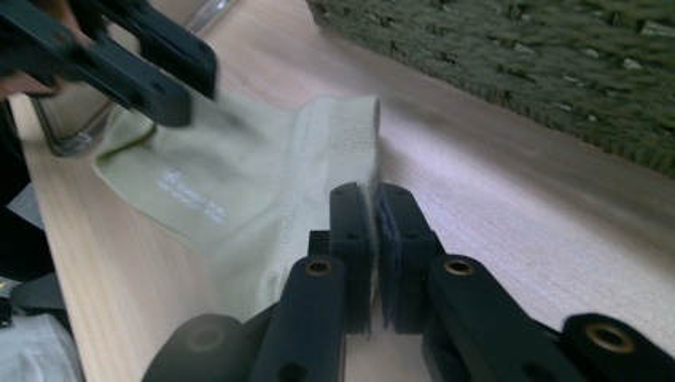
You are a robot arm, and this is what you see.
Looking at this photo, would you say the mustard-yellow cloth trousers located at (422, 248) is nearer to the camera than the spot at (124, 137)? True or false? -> I can't see the mustard-yellow cloth trousers here.
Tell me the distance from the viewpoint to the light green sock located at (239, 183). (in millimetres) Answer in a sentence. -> Its depth is about 154 millimetres.
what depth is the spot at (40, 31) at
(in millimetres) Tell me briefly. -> Roughly 118 millimetres from the viewpoint.
